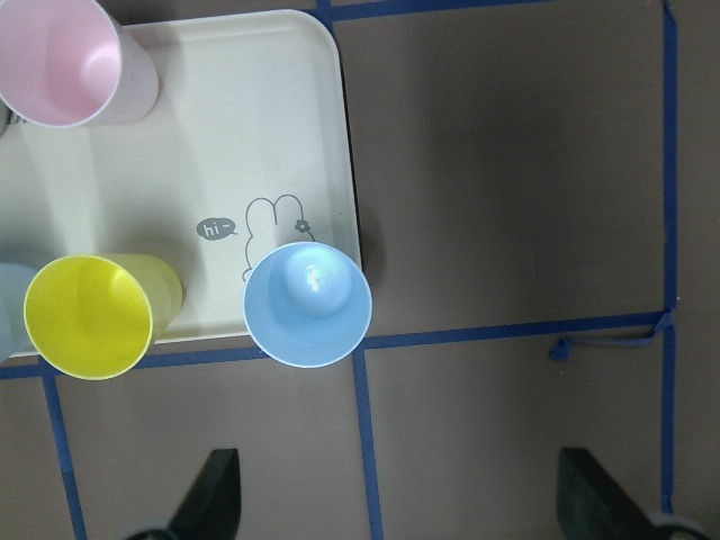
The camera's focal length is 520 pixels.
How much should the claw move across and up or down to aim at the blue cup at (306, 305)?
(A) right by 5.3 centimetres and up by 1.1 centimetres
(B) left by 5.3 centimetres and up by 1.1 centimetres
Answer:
B
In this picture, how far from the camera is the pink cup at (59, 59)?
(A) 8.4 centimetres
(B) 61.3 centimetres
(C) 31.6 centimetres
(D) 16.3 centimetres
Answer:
C
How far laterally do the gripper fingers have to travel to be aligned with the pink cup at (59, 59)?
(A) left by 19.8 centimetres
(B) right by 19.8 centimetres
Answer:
A
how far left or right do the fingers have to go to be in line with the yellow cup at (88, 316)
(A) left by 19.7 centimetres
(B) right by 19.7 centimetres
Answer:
A
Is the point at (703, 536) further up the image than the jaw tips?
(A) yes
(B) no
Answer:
B
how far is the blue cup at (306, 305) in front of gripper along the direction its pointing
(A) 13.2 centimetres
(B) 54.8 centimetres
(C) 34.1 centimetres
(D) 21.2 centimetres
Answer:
D
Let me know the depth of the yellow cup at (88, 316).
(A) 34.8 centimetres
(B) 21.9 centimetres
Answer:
A
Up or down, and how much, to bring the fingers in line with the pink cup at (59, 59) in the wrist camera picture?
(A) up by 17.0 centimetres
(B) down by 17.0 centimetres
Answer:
A
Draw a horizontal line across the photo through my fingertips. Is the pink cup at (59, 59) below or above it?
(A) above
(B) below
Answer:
A
